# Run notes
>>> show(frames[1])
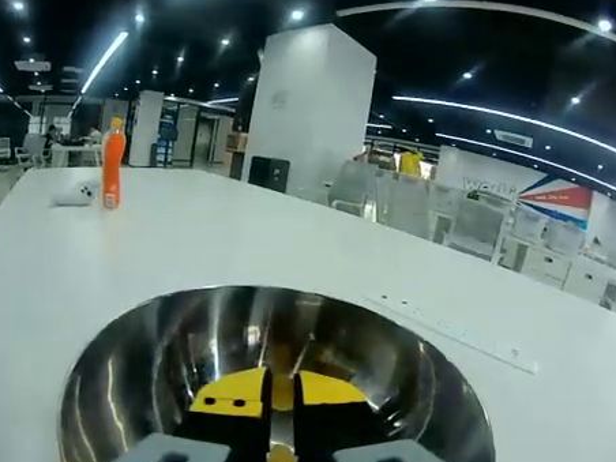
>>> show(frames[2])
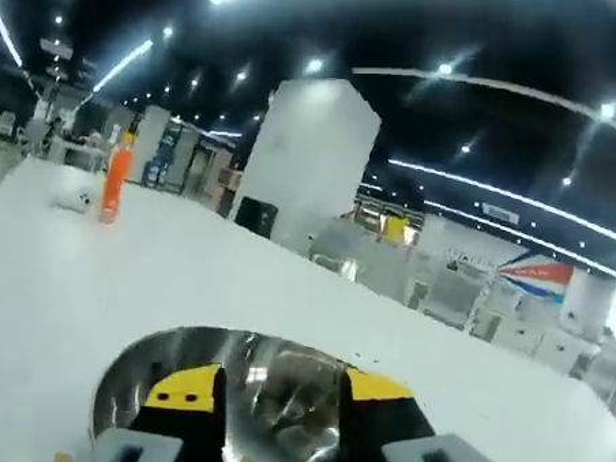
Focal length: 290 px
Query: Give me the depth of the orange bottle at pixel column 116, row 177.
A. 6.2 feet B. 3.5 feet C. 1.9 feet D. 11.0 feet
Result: C
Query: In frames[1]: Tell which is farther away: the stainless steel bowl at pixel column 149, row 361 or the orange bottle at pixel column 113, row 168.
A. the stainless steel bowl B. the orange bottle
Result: B
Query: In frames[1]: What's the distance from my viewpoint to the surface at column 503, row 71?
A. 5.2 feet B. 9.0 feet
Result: B
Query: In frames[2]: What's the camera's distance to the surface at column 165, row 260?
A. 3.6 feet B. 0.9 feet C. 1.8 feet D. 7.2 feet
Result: C
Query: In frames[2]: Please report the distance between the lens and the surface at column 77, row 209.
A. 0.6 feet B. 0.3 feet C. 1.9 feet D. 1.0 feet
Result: C
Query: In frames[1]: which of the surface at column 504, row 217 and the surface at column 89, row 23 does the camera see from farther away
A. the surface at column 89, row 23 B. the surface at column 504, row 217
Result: A
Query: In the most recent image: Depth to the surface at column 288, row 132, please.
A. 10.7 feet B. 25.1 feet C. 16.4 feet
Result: A
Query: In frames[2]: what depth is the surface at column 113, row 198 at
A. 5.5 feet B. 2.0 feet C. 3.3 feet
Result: B
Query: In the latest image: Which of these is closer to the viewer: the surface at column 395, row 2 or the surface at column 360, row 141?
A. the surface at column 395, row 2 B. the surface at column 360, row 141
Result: A
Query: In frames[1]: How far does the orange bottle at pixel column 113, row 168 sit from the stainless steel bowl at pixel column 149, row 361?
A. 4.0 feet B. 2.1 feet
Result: B
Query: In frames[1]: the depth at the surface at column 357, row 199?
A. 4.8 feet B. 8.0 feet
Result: B
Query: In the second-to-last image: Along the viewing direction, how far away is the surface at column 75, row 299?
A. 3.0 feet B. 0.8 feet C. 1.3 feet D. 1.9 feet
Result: B
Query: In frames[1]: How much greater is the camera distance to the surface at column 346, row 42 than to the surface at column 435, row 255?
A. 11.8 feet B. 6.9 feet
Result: B
